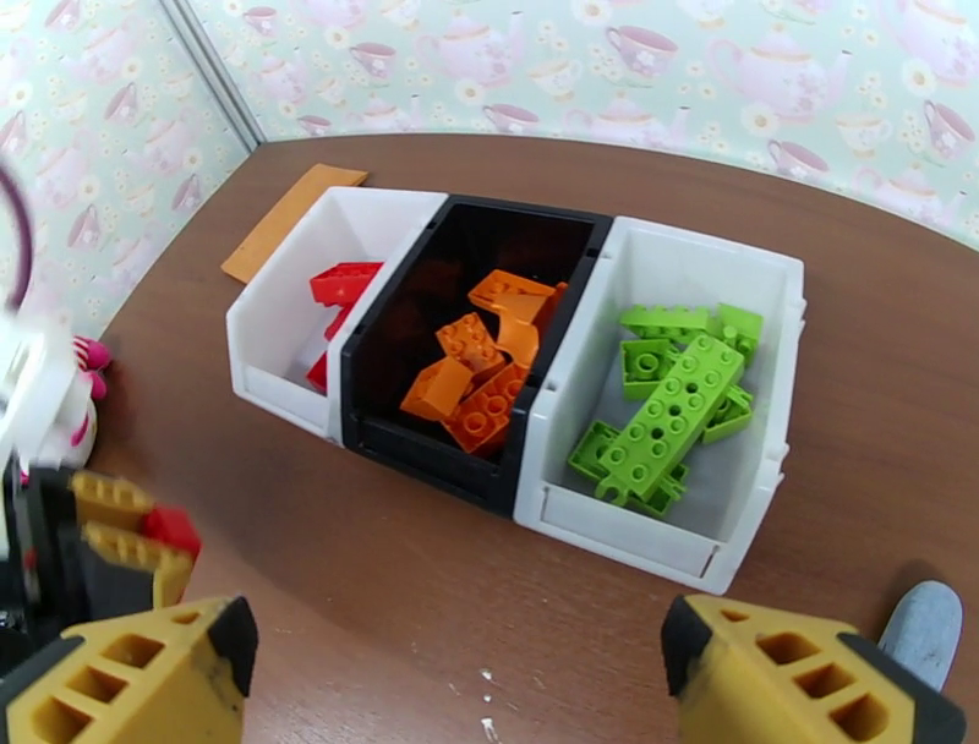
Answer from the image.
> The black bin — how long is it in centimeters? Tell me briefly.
18.2 centimeters, roughly.
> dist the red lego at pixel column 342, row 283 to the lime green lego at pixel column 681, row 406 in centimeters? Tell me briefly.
Straight line: 24.5 centimeters.
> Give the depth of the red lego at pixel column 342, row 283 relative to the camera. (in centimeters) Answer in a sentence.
The camera is 36.1 centimeters from the red lego at pixel column 342, row 283.
